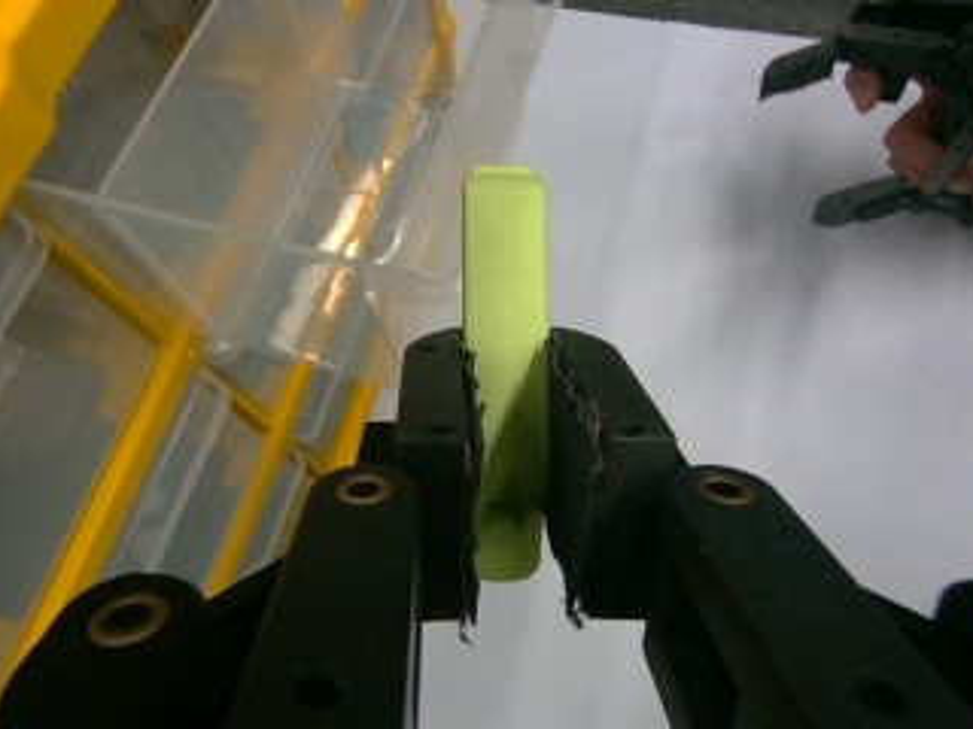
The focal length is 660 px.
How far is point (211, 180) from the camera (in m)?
0.187
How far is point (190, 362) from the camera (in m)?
0.219
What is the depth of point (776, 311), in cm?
42.6
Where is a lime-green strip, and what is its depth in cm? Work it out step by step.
Location: (503, 284)
Edges: (506, 168), (506, 578)
Apparent size = 578 - 168 = 410 px
Real size ≈ 6.4 cm
Depth = focal length * real size / apparent size = 660 * 6.4 / 410 = 10.3 cm
